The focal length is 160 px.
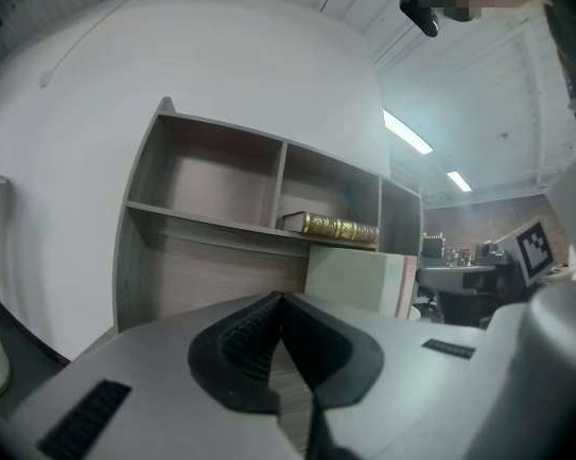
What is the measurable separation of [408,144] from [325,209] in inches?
93.46

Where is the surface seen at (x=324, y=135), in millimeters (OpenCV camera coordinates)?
(137, -347, 526)

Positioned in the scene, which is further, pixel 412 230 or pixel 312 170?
pixel 412 230

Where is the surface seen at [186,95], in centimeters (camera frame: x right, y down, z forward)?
(-33.1, -43.8, 36.1)

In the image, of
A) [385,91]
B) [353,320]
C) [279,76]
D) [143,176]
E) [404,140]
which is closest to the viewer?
[353,320]

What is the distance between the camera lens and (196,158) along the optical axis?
1.251 feet

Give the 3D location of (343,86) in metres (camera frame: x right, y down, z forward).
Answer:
(0.277, -0.679, 0.577)

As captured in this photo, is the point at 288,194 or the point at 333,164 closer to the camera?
the point at 333,164

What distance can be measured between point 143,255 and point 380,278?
533mm

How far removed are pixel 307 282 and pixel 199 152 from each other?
0.489 m

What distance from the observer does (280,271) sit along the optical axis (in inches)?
18.33

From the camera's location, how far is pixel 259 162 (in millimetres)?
444

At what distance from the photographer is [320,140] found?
0.520 metres

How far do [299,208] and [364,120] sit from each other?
1.820 feet

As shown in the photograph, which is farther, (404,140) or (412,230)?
(404,140)

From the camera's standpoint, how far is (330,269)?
38.8cm

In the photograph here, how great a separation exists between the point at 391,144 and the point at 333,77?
1987mm

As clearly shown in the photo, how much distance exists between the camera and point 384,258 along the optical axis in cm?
26.5

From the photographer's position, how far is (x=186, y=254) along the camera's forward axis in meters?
0.375

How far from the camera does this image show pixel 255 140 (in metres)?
0.336

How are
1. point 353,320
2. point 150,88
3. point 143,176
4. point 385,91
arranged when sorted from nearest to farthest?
1. point 353,320
2. point 143,176
3. point 150,88
4. point 385,91

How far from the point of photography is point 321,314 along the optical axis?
0.079 metres

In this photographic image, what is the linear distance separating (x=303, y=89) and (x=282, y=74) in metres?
0.108
